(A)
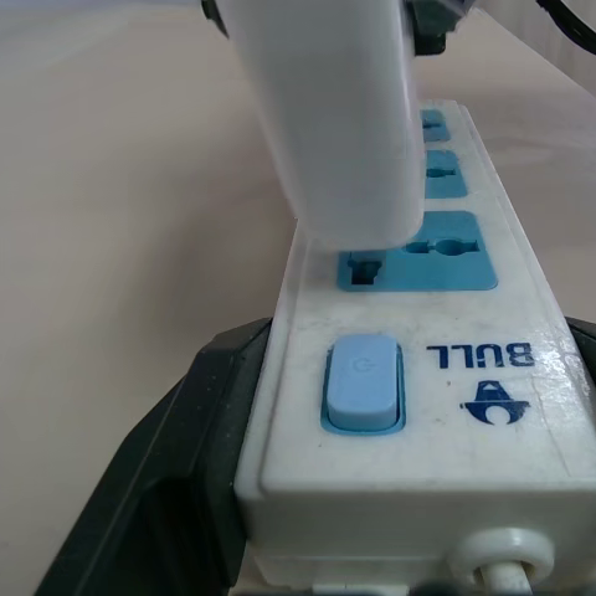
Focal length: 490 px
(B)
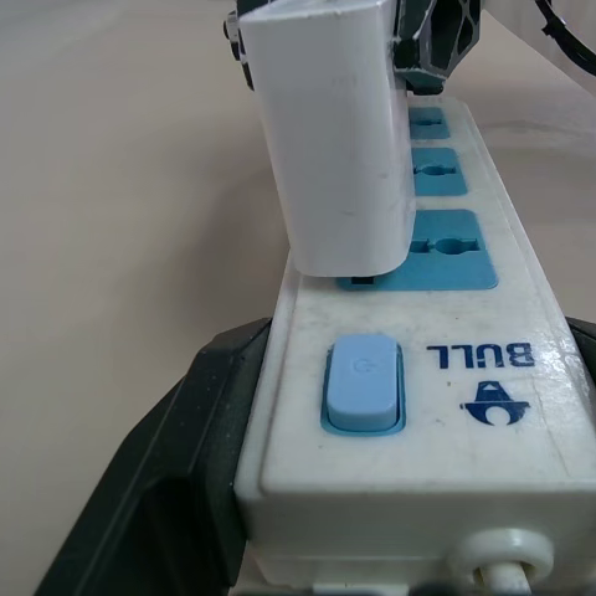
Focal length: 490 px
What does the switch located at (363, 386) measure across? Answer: Roughly 1.2 cm
